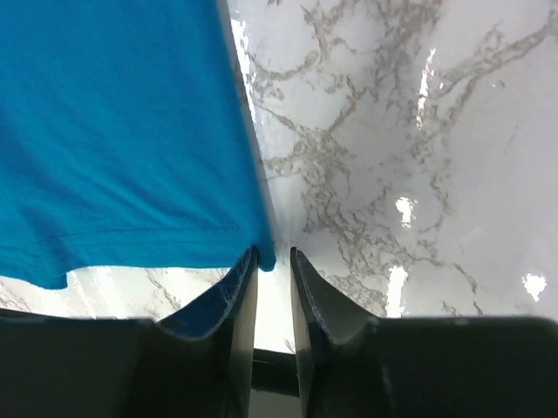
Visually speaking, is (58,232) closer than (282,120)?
No

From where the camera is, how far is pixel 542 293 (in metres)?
0.13

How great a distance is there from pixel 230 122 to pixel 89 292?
0.15 meters

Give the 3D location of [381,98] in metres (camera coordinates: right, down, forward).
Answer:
(0.035, -0.037, 0.113)

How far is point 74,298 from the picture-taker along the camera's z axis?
0.698 ft

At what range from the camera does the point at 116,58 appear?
124mm

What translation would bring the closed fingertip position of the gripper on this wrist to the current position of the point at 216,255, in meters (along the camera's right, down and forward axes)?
(-0.026, 0.001, 0.010)

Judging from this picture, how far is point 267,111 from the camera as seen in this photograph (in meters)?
0.12

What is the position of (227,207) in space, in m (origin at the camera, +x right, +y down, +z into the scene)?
(-0.021, -0.001, 0.144)

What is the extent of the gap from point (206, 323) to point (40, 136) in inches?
5.20

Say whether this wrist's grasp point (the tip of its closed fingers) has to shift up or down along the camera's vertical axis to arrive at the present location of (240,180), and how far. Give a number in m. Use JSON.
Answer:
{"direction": "up", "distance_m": 0.032}

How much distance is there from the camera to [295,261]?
127 mm

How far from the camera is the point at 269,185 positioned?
13.9 cm

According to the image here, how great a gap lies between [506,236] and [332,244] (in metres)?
0.07

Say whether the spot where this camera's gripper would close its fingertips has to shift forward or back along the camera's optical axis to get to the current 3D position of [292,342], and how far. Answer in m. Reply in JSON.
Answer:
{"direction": "forward", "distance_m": 0.034}

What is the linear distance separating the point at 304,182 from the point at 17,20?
124 mm

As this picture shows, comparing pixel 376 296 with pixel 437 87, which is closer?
pixel 437 87

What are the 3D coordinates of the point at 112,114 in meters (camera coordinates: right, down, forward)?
(-0.066, -0.038, 0.136)

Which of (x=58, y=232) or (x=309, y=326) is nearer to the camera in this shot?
(x=309, y=326)

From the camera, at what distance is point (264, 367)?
20.3 cm

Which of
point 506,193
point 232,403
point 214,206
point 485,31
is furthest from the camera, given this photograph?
point 214,206

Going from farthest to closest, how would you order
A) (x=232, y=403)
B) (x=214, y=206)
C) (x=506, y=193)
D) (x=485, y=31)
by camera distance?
1. (x=214, y=206)
2. (x=506, y=193)
3. (x=485, y=31)
4. (x=232, y=403)

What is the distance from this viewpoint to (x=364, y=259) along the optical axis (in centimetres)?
14.6

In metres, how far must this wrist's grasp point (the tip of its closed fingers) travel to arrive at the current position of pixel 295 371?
0.09

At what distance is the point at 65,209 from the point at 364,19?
0.16 metres

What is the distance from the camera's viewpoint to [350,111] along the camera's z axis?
0.385 feet

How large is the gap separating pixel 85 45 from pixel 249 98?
64 millimetres
